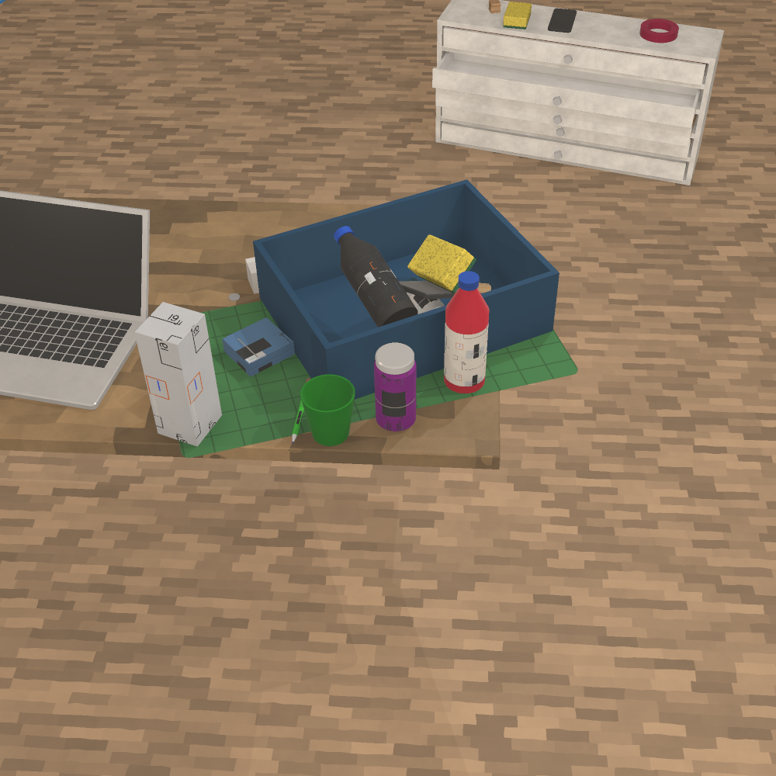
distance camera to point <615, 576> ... 2.40m
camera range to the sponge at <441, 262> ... 1.76m
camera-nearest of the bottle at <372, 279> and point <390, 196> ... the bottle at <372, 279>
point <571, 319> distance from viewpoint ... 3.03m
